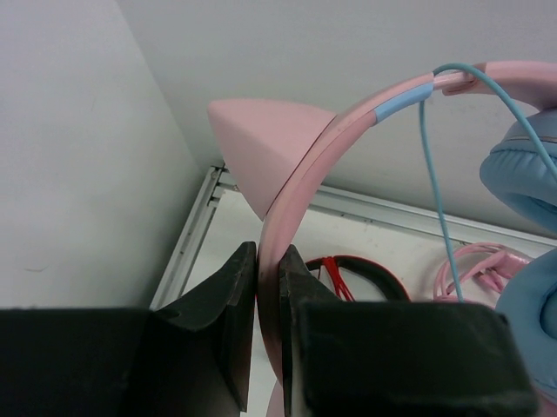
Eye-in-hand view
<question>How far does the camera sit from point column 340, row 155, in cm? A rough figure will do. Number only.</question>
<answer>12</answer>
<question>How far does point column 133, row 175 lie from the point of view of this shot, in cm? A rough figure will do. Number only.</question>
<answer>51</answer>
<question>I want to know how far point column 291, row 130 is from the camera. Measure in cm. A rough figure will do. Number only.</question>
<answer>12</answer>
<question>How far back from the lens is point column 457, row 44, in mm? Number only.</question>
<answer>329</answer>
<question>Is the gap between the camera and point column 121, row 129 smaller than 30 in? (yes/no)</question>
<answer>yes</answer>
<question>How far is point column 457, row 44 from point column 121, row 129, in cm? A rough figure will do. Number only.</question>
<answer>41</answer>
